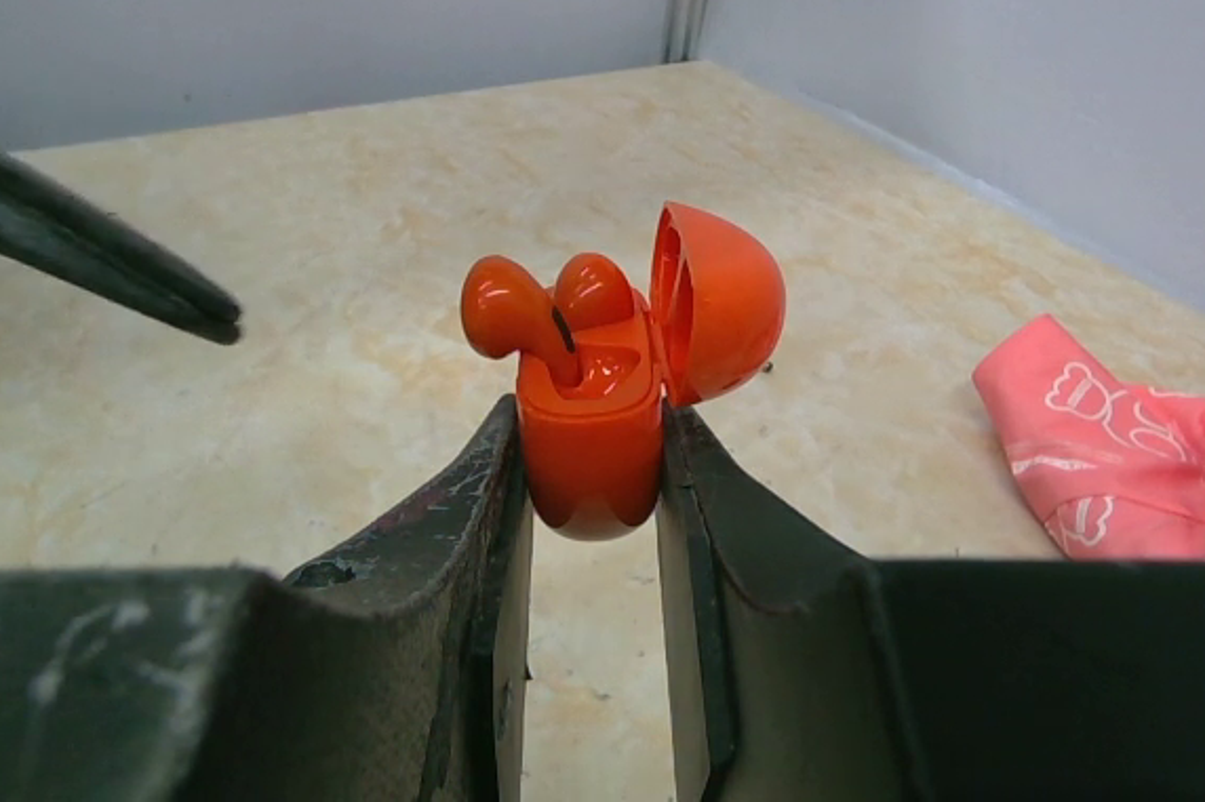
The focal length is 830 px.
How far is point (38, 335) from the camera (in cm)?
41.9
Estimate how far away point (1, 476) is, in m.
0.34
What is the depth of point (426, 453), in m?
0.38
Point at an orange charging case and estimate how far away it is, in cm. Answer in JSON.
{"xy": [706, 327], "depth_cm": 10.8}
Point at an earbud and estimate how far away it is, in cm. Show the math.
Location: (510, 316)
Endpoints: (462, 294), (572, 336)
Size in the image = sqrt((572 - 462)^2 + (336 - 294)^2) = 118 px
Actual size: about 1.7 cm
Distance from the camera = focal length * actual size / size in the image = 830 * 1.7 / 118 = 12.0 cm
